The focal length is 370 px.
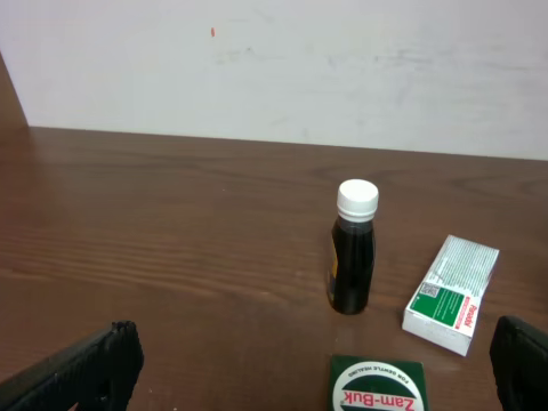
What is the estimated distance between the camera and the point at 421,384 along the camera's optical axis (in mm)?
231

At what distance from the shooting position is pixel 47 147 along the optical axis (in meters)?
0.620

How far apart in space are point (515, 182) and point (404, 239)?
23.6cm

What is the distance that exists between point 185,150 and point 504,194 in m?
0.473

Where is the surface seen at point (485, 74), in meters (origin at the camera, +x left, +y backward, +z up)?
(-0.305, -0.506, 0.189)

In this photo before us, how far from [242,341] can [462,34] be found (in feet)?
1.588

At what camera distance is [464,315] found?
268 millimetres

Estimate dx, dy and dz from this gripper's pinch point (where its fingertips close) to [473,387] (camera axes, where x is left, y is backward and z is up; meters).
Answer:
(-0.133, -0.154, -0.095)

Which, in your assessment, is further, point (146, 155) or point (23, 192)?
point (146, 155)

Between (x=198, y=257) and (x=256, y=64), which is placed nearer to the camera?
(x=198, y=257)

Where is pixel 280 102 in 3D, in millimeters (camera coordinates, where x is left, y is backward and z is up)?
(-11, -587, 163)

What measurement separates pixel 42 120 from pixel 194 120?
0.922 feet

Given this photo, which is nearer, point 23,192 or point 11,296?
point 11,296

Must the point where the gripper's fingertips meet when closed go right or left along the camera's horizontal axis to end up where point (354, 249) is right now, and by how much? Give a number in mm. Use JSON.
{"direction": "right", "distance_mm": 54}

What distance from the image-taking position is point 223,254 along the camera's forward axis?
0.384 metres

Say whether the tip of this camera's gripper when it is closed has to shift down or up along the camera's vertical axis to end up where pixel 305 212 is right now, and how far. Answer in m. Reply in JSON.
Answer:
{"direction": "up", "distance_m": 0.025}

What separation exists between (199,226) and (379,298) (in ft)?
0.697

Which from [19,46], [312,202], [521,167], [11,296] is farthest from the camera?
[19,46]

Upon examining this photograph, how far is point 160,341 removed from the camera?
29.6 cm

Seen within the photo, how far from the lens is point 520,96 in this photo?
51.2 centimetres

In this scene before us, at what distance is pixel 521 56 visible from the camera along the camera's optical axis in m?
0.484

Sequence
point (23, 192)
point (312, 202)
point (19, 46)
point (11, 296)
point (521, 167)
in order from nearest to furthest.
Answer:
point (11, 296) < point (312, 202) < point (23, 192) < point (521, 167) < point (19, 46)

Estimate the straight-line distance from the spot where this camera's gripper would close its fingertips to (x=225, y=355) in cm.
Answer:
20.8

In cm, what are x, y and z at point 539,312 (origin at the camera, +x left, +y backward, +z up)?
(-23.2, -30.3, -9.4)

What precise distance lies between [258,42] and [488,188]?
387 millimetres

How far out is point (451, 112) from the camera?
54.3cm

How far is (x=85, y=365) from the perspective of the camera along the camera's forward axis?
0.253 ft
